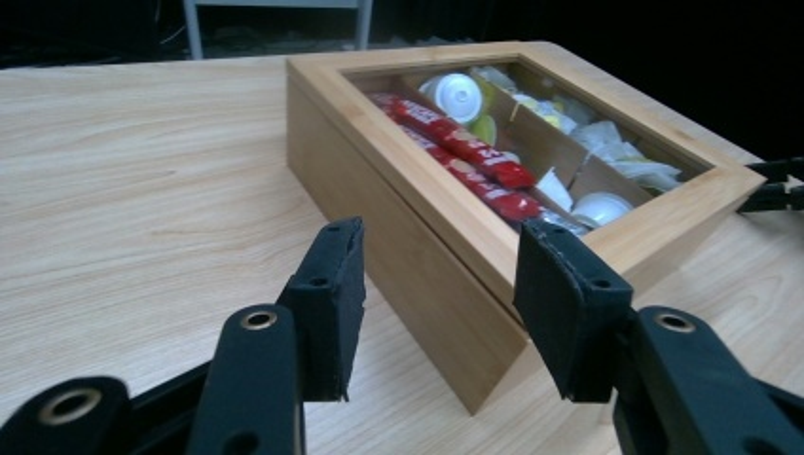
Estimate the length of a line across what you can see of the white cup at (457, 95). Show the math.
Physical size ≈ 4.2 cm
Edge pixels: (436, 77), (478, 112)
Size in pixels = √((478 − 436)² + (112 − 77)²) = 55 px
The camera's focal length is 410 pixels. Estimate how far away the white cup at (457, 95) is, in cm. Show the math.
Distance from the camera = focal length × physical size / size in pixels = 410 × 4.2 / 55 = 31.3 cm
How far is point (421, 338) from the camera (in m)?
0.229
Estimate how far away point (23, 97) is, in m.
0.324
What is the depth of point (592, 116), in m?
0.326
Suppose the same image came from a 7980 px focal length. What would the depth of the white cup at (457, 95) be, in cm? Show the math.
Distance from the camera = focal length × physical size / size in pixels = 7980 × 4.2 / 55 = 609.4 cm
